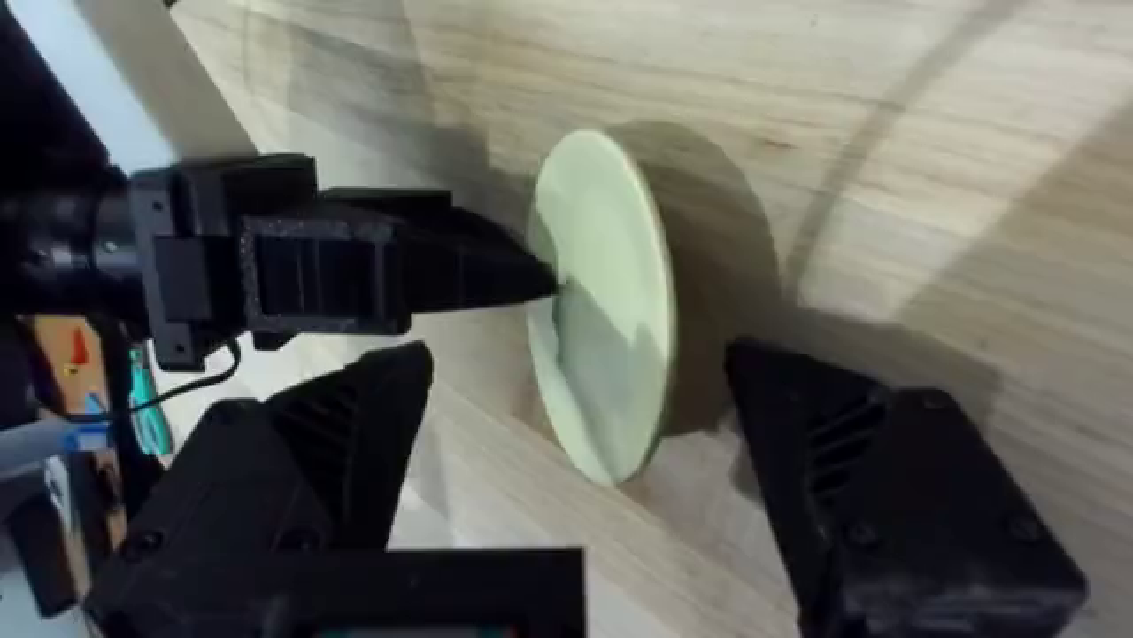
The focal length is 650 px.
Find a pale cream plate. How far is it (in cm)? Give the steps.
Pixel: (604, 326)
Edges: (601, 133), (601, 482)
Size in pixels = 482 - 133 = 349 px
Physical size ~ 11.0 cm
Depth = focal length * physical size / size in pixels = 650 * 11.0 / 349 = 20.5 cm
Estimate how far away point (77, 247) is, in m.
0.224
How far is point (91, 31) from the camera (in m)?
0.202
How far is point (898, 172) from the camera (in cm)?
16.9
